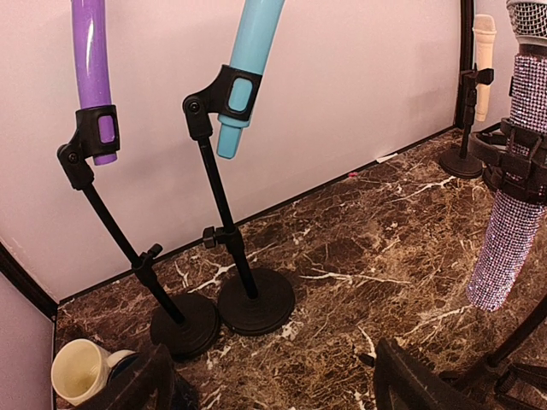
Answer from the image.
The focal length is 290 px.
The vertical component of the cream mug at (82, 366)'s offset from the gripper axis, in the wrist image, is 0.24 meters down.
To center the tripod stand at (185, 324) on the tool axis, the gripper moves 0.12 meters left and 0.22 meters down.
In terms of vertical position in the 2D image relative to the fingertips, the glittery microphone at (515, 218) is further up.
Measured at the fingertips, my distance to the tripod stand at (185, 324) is 0.34 meters.
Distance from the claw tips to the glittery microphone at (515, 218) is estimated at 0.17 meters.
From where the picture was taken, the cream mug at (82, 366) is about 0.31 meters away.
